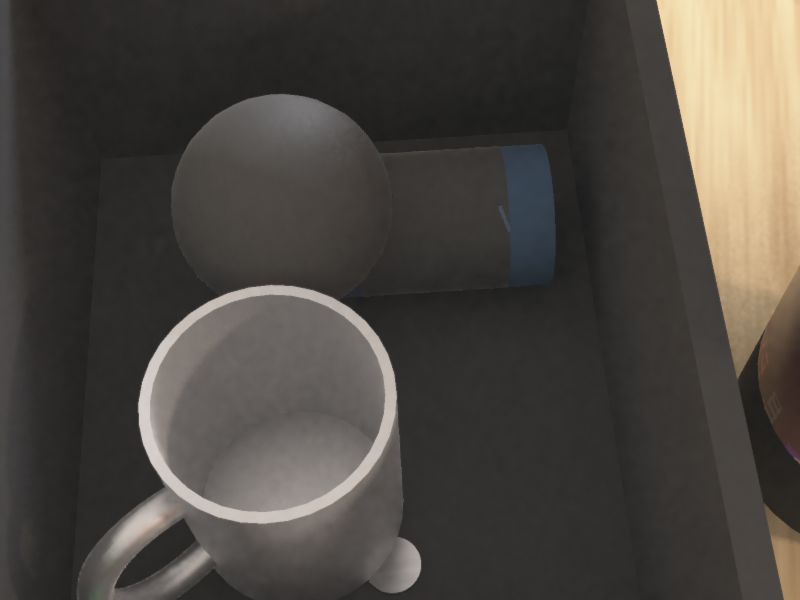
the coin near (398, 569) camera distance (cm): 38.3
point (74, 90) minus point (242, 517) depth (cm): 12.5
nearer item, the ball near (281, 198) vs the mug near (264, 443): ball
